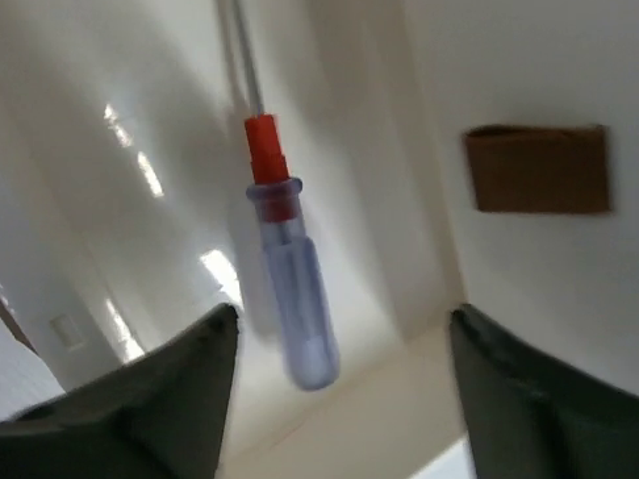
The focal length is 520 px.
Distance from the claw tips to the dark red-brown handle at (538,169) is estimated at 2.6 inches.
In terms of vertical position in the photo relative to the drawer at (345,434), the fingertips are further up.
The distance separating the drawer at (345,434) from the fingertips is 5.7 inches.
